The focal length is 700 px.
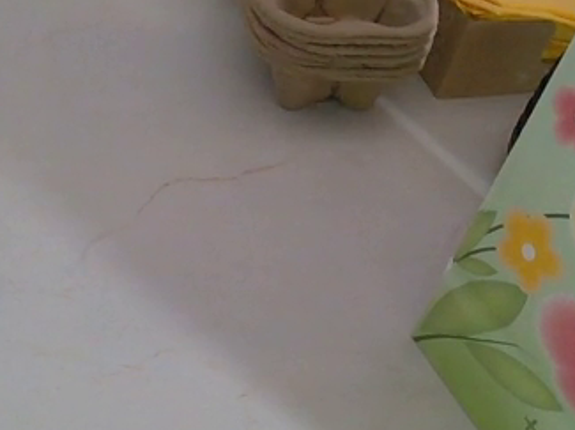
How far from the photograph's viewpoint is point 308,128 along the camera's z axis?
42.2cm

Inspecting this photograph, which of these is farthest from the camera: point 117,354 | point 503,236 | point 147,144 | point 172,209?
point 147,144

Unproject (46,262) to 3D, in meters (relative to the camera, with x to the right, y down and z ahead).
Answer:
(-0.113, 0.023, 0.322)

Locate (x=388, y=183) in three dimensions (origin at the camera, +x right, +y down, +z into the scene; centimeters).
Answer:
(5.7, -1.7, 40.2)

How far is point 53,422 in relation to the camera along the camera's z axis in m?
0.270

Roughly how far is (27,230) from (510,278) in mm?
222

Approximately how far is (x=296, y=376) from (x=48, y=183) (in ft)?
0.534

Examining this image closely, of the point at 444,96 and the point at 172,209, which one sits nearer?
the point at 172,209

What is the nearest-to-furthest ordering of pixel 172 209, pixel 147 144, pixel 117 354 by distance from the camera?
pixel 117 354 < pixel 172 209 < pixel 147 144

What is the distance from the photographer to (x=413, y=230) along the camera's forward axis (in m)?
0.380

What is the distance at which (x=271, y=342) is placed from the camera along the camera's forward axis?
0.315 m

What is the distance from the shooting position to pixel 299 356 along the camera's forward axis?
313 mm

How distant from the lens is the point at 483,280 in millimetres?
274

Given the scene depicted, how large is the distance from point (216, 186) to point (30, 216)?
0.097 meters

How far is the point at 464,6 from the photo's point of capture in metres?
0.426

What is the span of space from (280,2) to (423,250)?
156mm

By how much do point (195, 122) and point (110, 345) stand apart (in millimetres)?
157

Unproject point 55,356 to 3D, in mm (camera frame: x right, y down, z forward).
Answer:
(-100, 61, 290)

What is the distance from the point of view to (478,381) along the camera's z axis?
0.294m

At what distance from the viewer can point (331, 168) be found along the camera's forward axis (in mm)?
402

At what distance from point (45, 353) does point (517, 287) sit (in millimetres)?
194

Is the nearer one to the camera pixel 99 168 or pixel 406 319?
pixel 406 319

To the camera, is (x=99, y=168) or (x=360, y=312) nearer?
(x=360, y=312)
